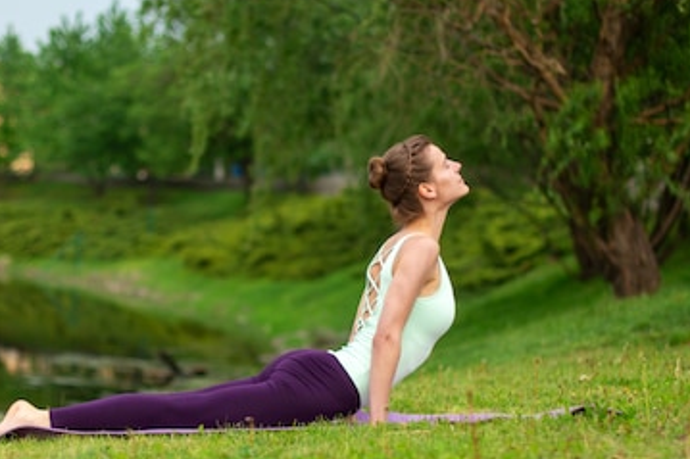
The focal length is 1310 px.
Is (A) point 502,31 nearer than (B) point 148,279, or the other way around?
(A) point 502,31

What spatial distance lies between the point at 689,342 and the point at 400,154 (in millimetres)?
7654

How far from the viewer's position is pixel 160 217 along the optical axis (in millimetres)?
56665

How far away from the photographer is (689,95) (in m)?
17.3

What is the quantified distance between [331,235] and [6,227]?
23747 millimetres

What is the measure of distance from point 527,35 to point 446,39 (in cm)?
111

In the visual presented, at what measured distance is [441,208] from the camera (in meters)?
7.63

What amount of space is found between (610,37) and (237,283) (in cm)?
2321

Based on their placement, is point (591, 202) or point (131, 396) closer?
point (131, 396)

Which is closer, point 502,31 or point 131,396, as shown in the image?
point 131,396

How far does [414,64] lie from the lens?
1870 centimetres

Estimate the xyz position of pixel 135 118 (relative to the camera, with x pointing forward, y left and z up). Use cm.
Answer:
(5908, 951, 506)

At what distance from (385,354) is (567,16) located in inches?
462

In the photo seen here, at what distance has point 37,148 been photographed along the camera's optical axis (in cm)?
6442

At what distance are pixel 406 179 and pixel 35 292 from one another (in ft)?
117

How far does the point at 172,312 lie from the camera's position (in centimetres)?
3650

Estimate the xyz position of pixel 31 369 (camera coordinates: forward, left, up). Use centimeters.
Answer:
(2189, 530, -238)

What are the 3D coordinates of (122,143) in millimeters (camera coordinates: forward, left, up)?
(61640, 10565, 4102)

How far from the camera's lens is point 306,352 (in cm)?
755

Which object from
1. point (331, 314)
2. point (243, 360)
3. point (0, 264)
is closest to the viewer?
point (243, 360)

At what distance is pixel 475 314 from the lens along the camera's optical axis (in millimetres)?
24497

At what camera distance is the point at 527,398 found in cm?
920

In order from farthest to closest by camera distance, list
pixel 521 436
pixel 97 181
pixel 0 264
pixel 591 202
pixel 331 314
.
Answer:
1. pixel 97 181
2. pixel 0 264
3. pixel 331 314
4. pixel 591 202
5. pixel 521 436
